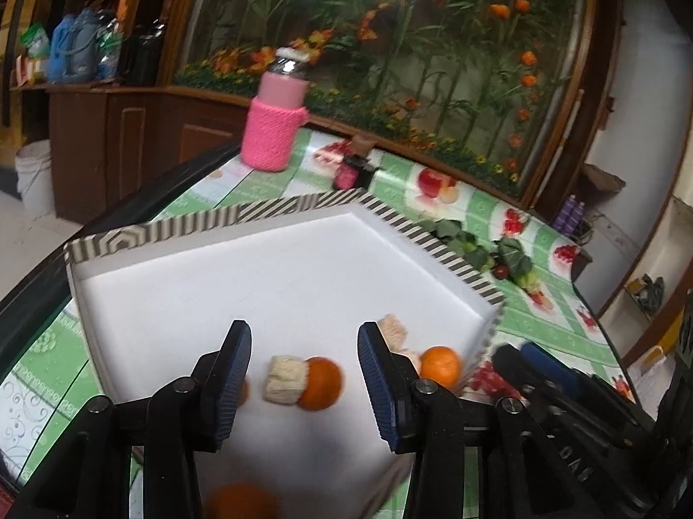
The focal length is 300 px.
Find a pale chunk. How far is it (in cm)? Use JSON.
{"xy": [283, 379], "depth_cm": 14.5}
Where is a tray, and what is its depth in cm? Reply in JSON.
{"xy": [190, 228], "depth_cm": 22.5}
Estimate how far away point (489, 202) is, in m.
0.506
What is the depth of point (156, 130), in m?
1.135
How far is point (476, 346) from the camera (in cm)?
22.6
